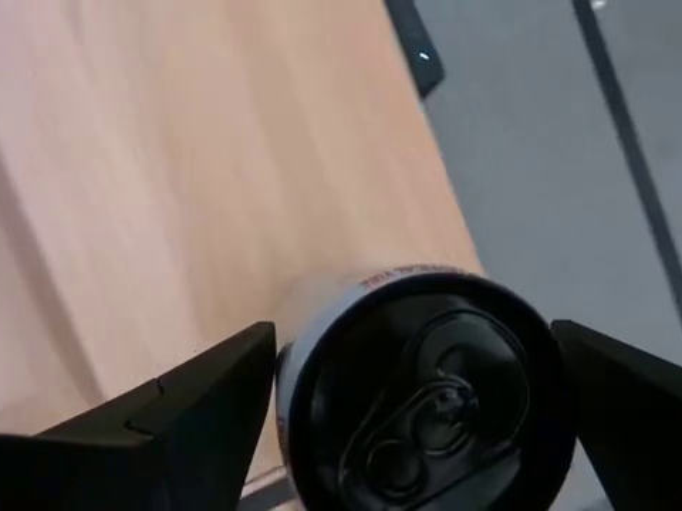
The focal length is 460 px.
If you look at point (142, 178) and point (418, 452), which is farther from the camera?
point (142, 178)

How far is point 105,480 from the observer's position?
50mm

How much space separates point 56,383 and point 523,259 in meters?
1.223

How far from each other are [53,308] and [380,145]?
10.84 inches

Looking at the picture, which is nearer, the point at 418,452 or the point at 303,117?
the point at 418,452

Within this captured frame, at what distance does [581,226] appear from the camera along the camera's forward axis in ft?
4.432

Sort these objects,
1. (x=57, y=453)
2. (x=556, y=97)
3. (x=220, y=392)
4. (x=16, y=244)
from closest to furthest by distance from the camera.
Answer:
1. (x=57, y=453)
2. (x=220, y=392)
3. (x=16, y=244)
4. (x=556, y=97)

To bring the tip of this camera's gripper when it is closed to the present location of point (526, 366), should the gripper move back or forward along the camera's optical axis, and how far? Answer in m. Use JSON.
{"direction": "back", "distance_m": 0.021}

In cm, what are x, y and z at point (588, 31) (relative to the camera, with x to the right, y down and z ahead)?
(76.5, -69.0, 136.5)

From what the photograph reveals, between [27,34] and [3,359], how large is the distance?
24.0 centimetres

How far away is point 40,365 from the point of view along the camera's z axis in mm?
352

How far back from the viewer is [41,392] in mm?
352

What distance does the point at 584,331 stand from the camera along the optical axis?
0.304 ft

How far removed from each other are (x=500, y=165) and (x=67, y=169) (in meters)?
1.261

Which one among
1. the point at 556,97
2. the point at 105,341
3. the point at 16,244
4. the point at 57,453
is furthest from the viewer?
the point at 556,97

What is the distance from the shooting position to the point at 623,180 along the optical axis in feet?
4.513

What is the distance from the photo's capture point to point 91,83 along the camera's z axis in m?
0.223

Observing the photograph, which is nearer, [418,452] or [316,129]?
[418,452]

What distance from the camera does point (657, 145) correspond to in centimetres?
139.7

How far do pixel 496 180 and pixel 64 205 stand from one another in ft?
4.094

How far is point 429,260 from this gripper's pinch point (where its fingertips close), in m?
0.141

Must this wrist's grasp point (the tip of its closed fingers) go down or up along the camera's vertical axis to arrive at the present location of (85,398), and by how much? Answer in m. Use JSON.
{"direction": "down", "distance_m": 0.087}

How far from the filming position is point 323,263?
0.778ft

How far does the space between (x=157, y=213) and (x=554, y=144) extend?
136.9 cm

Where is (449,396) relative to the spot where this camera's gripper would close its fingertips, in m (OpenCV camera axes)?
(0.001, 0.006, -0.025)

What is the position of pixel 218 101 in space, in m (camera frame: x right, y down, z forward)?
(-0.059, -0.075, 0.231)

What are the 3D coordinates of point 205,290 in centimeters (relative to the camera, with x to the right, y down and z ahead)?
(-6.5, 1.7, 22.9)
